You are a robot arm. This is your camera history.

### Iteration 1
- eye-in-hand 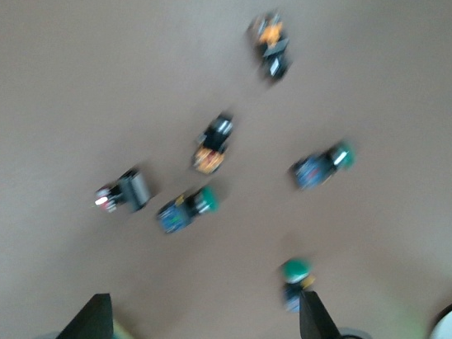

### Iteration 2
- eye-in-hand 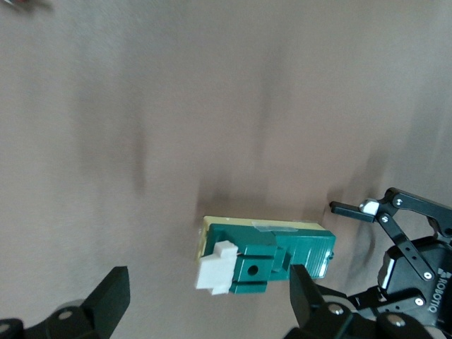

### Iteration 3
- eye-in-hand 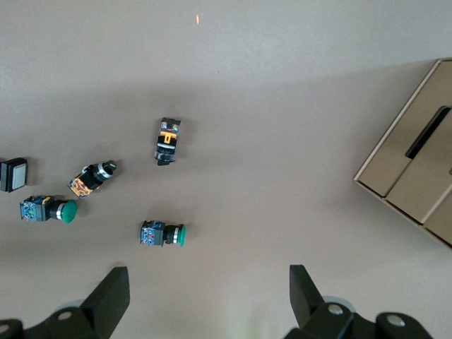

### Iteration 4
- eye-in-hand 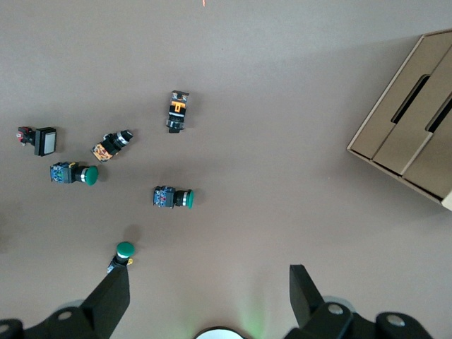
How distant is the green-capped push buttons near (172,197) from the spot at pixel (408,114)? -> The green-capped push buttons near (172,197) lie at a distance from the spot at pixel (408,114) of about 44.2 cm.
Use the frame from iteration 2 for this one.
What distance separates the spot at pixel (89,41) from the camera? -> The camera sees the spot at pixel (89,41) at a depth of 17.3 cm.
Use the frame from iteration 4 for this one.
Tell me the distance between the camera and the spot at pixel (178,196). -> Looking through the camera, the spot at pixel (178,196) is about 55.6 cm away.
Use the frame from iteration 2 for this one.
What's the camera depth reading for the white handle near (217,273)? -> The camera is separated from the white handle near (217,273) by 18.7 cm.
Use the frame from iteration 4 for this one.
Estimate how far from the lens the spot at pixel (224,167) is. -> The distance from the camera to the spot at pixel (224,167) is 56.3 cm.
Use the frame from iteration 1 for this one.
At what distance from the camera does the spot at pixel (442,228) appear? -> Along the camera's viewing axis, the spot at pixel (442,228) is 52.2 cm out.
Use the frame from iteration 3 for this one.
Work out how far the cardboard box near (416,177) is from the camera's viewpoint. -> From the lens, the cardboard box near (416,177) is about 38.9 cm away.
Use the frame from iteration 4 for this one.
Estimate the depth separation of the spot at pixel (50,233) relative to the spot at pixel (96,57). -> The depth offset of the spot at pixel (50,233) relative to the spot at pixel (96,57) is 11.3 cm.
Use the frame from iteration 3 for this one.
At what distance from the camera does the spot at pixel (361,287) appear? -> Along the camera's viewing axis, the spot at pixel (361,287) is 60.7 cm out.
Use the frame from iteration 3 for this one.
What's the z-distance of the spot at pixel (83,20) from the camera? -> Along the camera's viewing axis, the spot at pixel (83,20) is 39.3 cm out.
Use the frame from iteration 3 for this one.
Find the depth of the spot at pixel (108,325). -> The distance from the camera to the spot at pixel (108,325) is 12.5 cm.
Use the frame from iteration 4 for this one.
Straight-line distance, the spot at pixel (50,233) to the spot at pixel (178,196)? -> The distance of the spot at pixel (50,233) from the spot at pixel (178,196) is about 30.6 cm.
